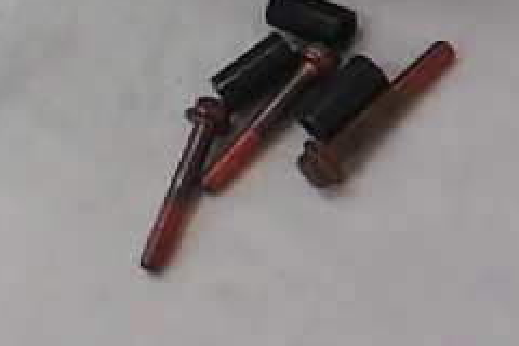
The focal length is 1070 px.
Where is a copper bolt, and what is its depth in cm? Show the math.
Location: (208, 120)
Edge pixels: (160, 270), (213, 99)
Span in pixels = sqrt((213 - 160)^2 + (270 - 99)^2) = 179 px
Actual span ≈ 7.3 cm
Depth = focal length * actual span / span in pixels = 1070 * 7.3 / 179 = 43.6 cm
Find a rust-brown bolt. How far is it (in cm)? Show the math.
Location: (323, 163)
Edge pixels: (307, 180), (445, 42)
Span in pixels = sqrt((445 - 307)^2 + (180 - 42)^2) = 195 px
Actual span ≈ 7.4 cm
Depth = focal length * actual span / span in pixels = 1070 * 7.4 / 195 = 40.6 cm
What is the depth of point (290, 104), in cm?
42.2
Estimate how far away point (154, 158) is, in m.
0.44
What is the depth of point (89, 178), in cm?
44.6
